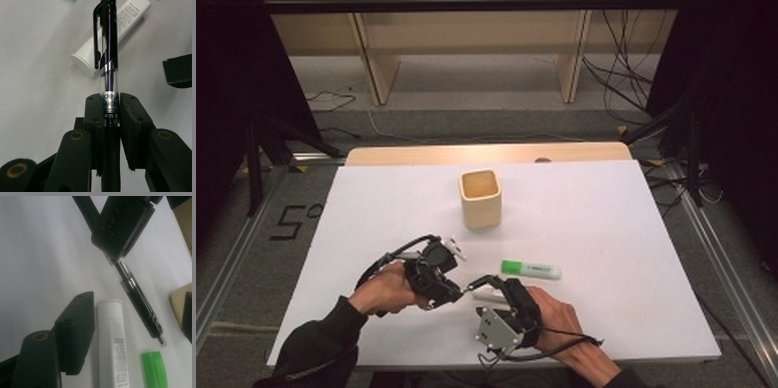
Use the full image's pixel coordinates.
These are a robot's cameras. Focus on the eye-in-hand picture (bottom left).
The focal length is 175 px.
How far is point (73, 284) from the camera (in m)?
0.168
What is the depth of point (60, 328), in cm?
6.7
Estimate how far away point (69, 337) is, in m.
0.067
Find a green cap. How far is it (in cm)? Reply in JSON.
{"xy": [155, 369], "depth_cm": 18.8}
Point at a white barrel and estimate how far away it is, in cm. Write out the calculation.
Position in the image: (112, 344)
Endpoints: (97, 344), (125, 343)
Apparent size = sqrt((125 - 97)^2 + (344 - 343)^2) = 28 px
True size: about 2.4 cm
Distance = focal length * true size / apparent size = 175 * 2.4 / 28 = 15.0 cm
